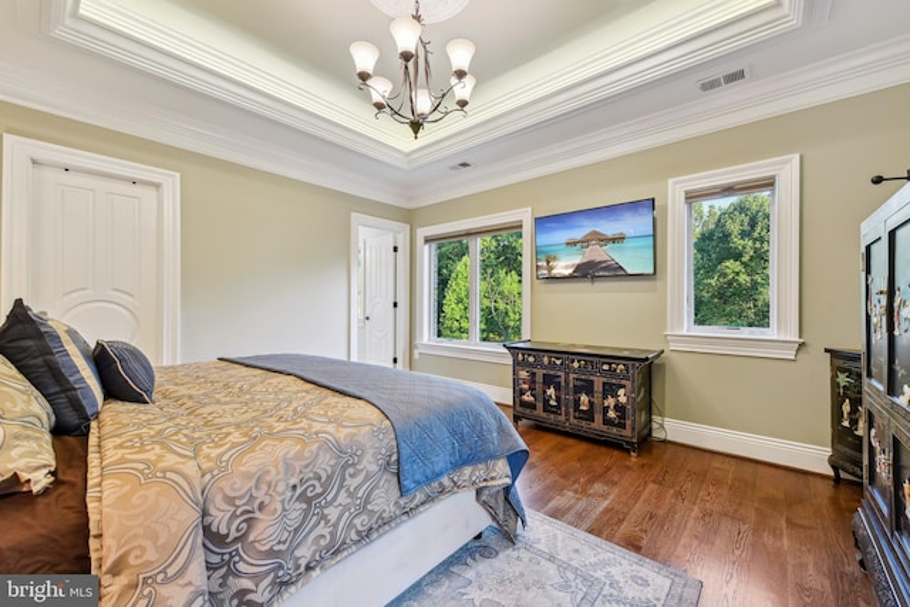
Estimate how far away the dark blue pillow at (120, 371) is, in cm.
145.4
